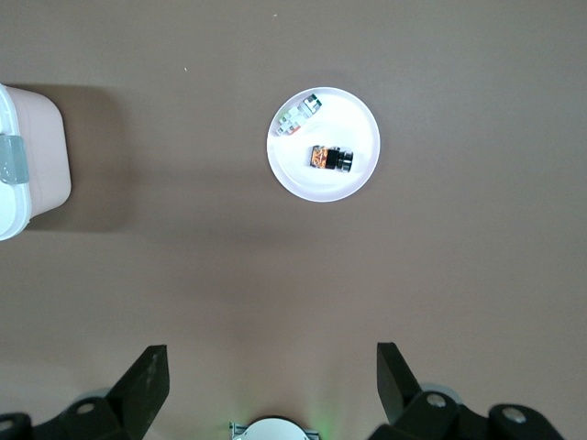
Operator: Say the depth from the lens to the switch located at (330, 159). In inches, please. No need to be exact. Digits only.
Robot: 23
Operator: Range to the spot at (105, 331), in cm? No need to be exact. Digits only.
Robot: 71
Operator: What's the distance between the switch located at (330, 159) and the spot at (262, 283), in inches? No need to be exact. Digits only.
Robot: 10
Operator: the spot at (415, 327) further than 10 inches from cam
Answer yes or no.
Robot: Yes
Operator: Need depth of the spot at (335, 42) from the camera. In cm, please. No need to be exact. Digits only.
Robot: 55
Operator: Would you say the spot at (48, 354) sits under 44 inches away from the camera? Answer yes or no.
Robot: Yes
